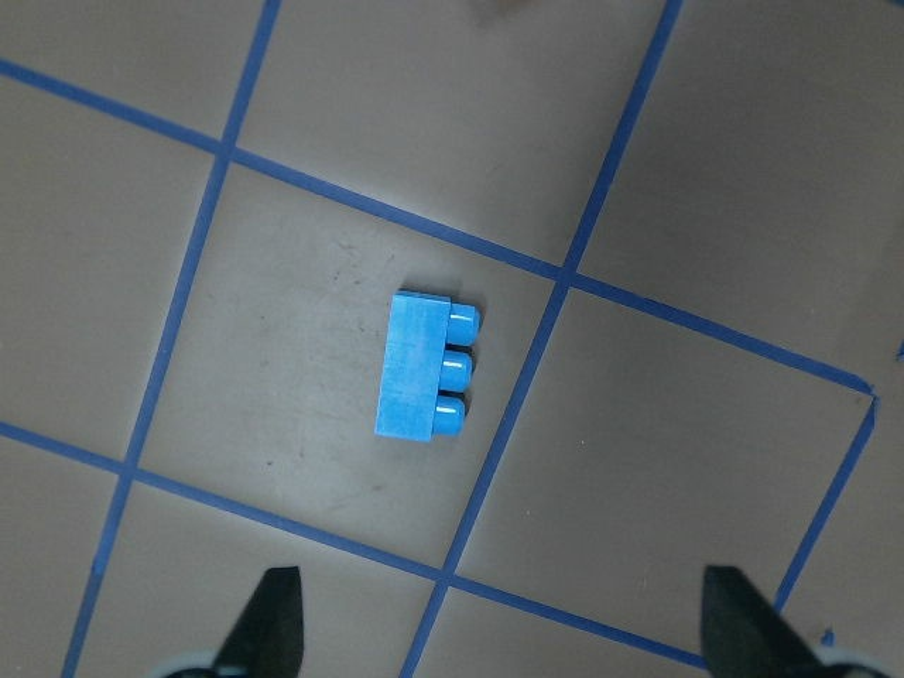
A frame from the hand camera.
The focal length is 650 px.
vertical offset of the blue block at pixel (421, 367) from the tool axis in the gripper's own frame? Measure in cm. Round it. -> 1 cm up
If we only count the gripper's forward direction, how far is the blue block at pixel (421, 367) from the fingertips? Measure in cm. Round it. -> 27 cm
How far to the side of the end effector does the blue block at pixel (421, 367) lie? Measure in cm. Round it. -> 4 cm left
